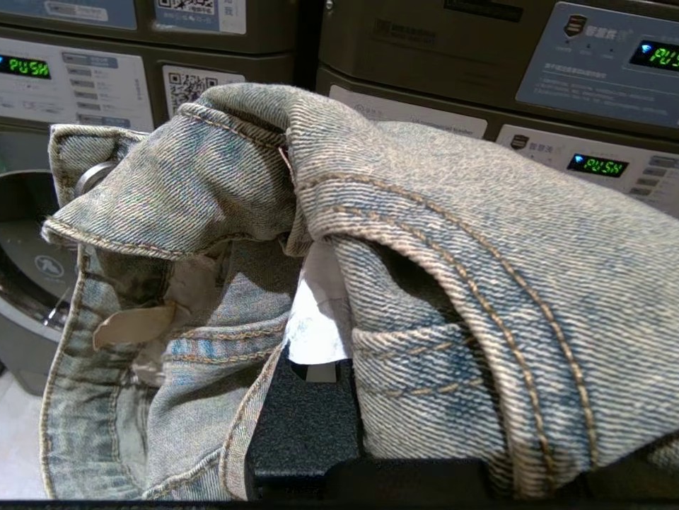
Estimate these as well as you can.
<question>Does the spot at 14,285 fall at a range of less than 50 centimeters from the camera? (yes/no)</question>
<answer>No</answer>
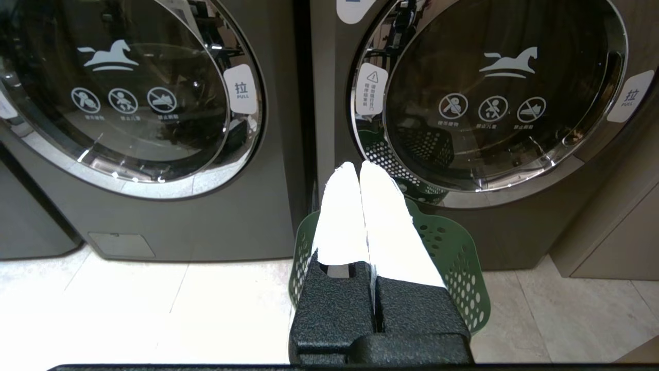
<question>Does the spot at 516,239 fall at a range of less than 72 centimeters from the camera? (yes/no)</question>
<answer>No</answer>
